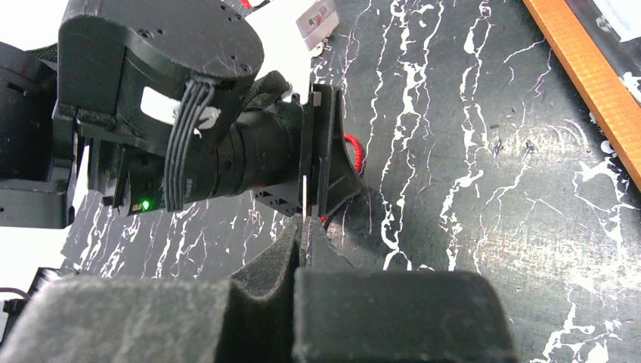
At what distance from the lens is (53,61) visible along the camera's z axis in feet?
0.548

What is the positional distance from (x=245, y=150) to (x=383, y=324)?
0.597 feet

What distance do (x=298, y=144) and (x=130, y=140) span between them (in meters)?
0.108

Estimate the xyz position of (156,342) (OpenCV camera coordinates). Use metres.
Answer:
(-0.015, 0.014, 0.029)

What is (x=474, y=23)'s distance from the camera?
0.315m

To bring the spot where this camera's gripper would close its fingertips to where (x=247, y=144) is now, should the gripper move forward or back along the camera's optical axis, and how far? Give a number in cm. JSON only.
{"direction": "forward", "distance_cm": 5.3}

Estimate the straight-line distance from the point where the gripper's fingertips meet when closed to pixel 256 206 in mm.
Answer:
254

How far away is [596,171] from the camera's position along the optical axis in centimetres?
22.2

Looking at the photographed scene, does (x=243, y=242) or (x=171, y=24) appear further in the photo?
(x=243, y=242)

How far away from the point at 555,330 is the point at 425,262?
0.091 m

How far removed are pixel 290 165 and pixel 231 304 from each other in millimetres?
195

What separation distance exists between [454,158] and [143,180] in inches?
9.27

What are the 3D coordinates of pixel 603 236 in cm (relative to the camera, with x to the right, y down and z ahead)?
(18.1, 3.3, 20.8)

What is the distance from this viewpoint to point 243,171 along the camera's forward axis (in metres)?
0.205

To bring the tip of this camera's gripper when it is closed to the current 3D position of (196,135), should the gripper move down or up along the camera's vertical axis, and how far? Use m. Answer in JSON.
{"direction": "up", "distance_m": 0.040}

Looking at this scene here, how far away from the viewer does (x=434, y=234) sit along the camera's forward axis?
268mm

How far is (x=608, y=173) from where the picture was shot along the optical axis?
0.714 feet

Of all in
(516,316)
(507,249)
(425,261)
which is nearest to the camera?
(516,316)

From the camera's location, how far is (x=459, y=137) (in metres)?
0.284

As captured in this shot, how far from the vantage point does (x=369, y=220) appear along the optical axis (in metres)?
0.305

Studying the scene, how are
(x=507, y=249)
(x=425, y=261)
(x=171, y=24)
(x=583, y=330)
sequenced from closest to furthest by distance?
(x=171, y=24)
(x=583, y=330)
(x=507, y=249)
(x=425, y=261)

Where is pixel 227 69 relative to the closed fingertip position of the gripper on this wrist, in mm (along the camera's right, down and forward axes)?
(-28, -61, -24)

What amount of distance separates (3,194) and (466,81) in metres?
0.327

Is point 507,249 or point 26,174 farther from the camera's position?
point 507,249

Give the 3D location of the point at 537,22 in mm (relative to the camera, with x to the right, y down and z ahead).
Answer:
(173, -130, 259)

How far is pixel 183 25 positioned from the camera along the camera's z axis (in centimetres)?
12.2
